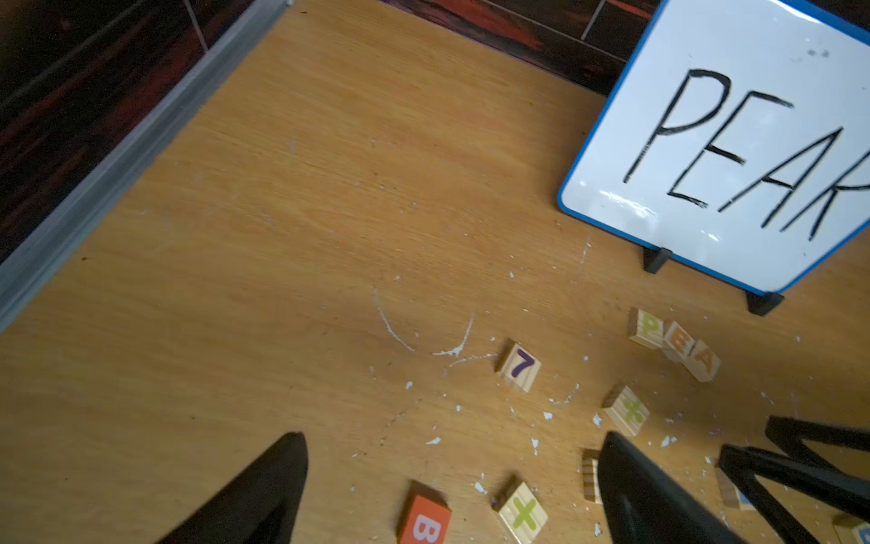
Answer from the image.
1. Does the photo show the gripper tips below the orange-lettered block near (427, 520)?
No
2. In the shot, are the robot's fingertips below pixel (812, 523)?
No
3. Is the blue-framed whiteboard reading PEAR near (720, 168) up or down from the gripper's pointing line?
Up
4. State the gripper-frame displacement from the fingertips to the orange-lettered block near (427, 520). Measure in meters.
Left by 0.010 m, down by 0.155 m, forward by 0.056 m
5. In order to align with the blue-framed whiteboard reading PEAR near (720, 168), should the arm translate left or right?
Right
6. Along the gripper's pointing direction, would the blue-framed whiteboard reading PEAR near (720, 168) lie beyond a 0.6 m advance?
No
